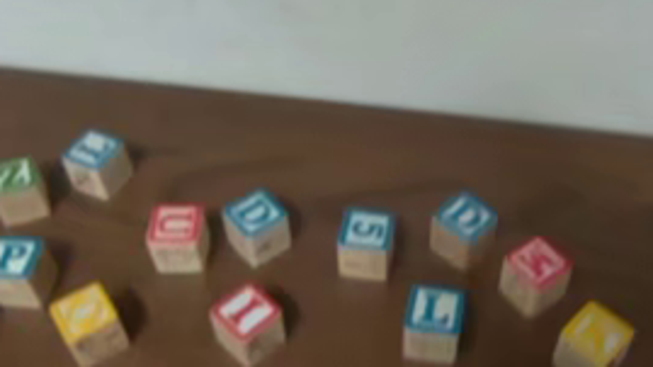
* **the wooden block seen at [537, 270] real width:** 4.0 centimeters
